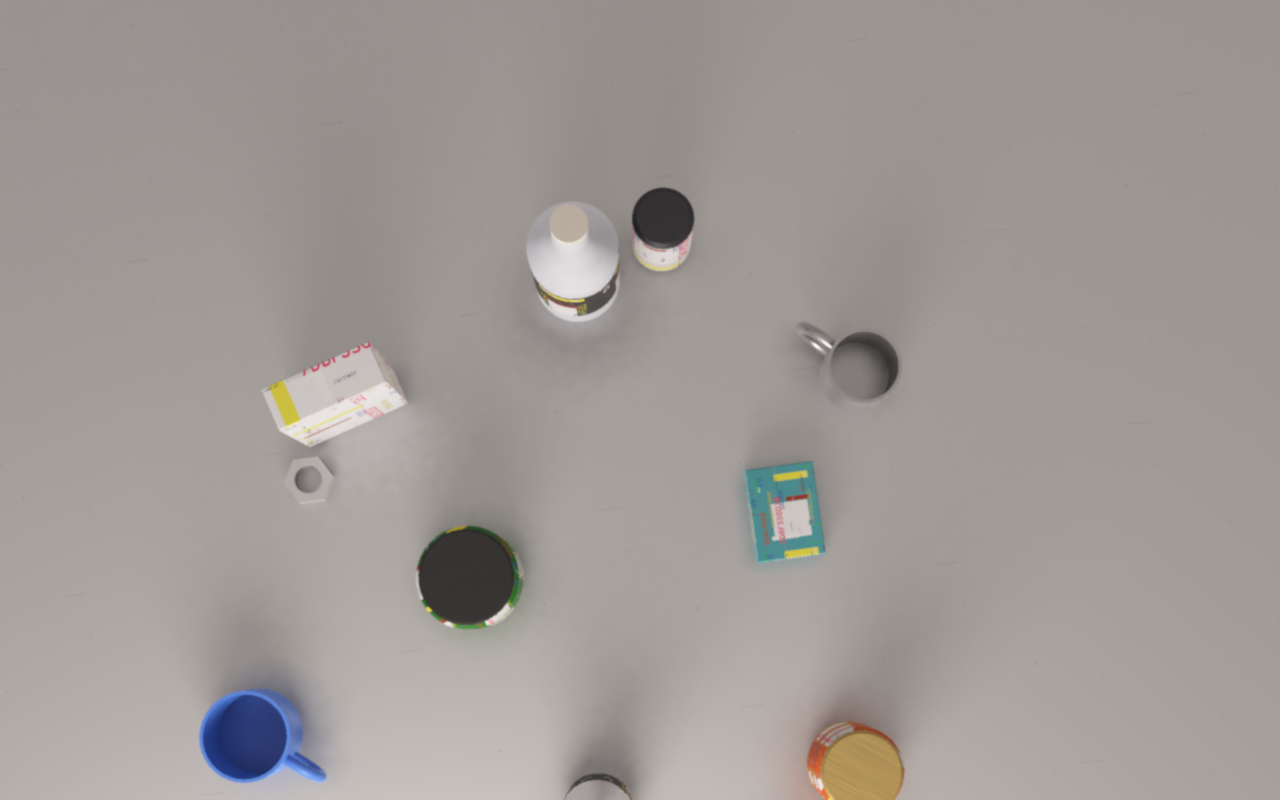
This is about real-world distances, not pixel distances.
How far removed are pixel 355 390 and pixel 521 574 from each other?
24.5cm

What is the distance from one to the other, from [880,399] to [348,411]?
1.496 feet

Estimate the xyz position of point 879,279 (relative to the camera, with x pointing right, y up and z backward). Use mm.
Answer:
(216, 109, -2122)

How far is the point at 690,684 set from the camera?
6.849ft

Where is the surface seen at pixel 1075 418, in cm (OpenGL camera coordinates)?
(39.1, -1.7, -211.1)

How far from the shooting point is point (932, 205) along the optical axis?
83.82 inches

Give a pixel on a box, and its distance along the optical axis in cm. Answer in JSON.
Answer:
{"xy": [784, 512], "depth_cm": 206.8}

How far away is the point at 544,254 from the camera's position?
1904 millimetres

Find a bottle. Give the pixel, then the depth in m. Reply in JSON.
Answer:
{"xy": [574, 260], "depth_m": 1.889}

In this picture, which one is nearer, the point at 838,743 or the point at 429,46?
the point at 838,743

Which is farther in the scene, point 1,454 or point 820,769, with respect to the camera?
point 1,454

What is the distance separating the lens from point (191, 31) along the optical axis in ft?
7.028

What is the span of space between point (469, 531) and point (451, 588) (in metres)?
0.050

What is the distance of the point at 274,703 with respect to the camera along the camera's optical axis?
6.593 ft

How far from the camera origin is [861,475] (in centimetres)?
210.6

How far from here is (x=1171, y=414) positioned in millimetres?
2112

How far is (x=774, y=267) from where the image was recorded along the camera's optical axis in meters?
2.123

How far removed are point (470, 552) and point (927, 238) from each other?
506 millimetres
